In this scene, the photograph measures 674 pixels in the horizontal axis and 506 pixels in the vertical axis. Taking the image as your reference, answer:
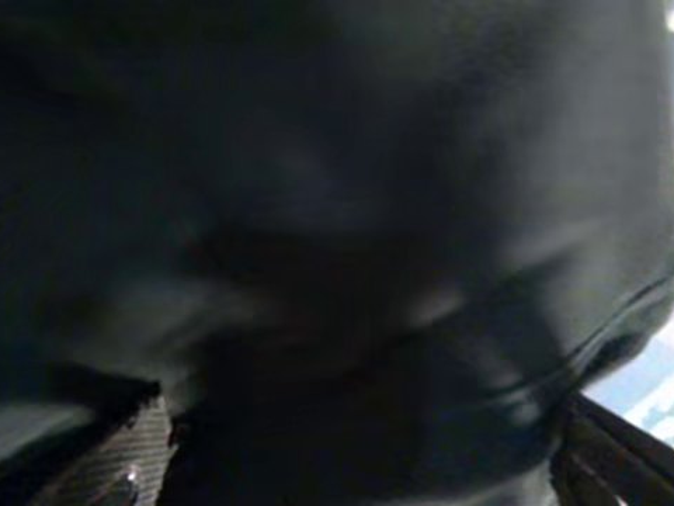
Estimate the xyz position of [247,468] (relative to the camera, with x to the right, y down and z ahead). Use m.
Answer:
(-0.020, 0.050, 0.105)

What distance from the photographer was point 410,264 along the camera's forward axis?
0.112 metres

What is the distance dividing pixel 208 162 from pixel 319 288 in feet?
0.124

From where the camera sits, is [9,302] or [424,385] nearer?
[9,302]

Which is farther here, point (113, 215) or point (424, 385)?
point (424, 385)

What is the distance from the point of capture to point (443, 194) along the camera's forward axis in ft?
0.366

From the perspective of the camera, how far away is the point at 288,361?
110 millimetres

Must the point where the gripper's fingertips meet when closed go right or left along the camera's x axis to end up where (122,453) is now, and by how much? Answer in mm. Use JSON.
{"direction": "left", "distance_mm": 38}

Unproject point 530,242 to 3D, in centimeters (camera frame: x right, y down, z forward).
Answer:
(5.1, -0.3, 11.8)

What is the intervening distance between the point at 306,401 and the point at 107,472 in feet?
0.158

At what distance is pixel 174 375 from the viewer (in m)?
0.101

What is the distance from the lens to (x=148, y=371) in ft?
0.324

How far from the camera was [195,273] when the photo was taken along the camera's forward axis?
0.326 ft

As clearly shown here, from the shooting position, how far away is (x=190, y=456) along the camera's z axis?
0.104 m

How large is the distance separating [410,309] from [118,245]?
69 mm

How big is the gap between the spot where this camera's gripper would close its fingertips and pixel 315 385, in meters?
0.018

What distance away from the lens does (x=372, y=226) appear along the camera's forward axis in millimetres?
108

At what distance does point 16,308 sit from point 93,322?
1.4 cm

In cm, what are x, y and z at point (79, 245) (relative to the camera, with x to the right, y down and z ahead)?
(-5.0, -0.2, 8.9)

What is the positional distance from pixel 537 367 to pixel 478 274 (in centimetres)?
2.7

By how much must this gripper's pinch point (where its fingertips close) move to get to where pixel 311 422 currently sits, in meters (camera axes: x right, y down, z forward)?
(-0.007, 0.007, 0.016)

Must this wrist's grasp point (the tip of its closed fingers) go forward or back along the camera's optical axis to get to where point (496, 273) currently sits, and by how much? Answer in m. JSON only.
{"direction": "forward", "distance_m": 0.022}

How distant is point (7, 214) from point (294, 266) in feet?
0.182

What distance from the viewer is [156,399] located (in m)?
0.093
